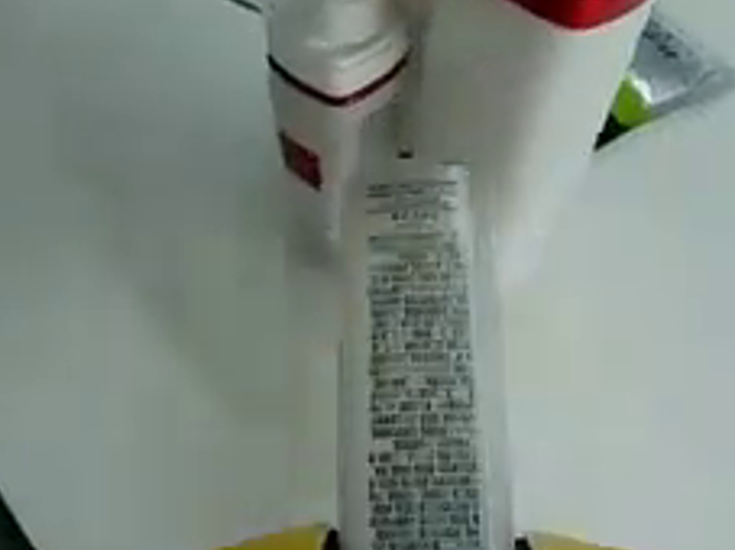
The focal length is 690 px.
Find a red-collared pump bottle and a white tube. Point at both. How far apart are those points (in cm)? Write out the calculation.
Red-collared pump bottle: pixel (542, 11), depth ≈ 12.3 cm
White tube: pixel (425, 525), depth ≈ 10.2 cm
Gap in the image plane ≈ 9.1 cm
Depth gap = 12.3 - 10.2 = 2.1 cm
Total distance = sqrt(gap in the image plane^2 + depth gap^2) = sqrt(9.1^2 + 2.1^2) = 9.3 cm
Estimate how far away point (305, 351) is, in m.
0.207
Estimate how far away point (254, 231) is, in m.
0.229
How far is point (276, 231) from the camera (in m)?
0.230
